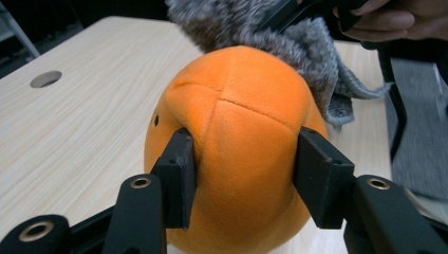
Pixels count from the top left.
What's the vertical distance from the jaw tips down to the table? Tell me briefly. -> The fingertips are 12.1 cm off the table.
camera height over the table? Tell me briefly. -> The lens's height over the table is 21.1 cm.
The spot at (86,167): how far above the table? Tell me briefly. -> The spot at (86,167) is 0.0 cm above the table.
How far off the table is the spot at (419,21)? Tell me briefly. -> Relative to the table, the height of the spot at (419,21) is 12.2 cm.
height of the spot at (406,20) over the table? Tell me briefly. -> Relative to the table, the height of the spot at (406,20) is 12.9 cm.
